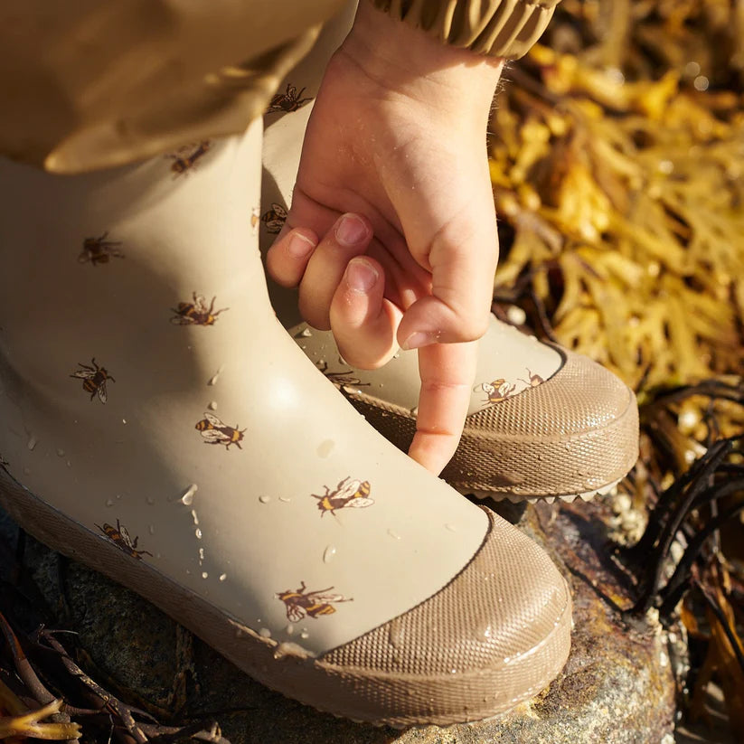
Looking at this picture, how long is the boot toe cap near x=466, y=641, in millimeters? about 70 millimeters
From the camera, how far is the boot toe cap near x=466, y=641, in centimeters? about 35.4 centimeters
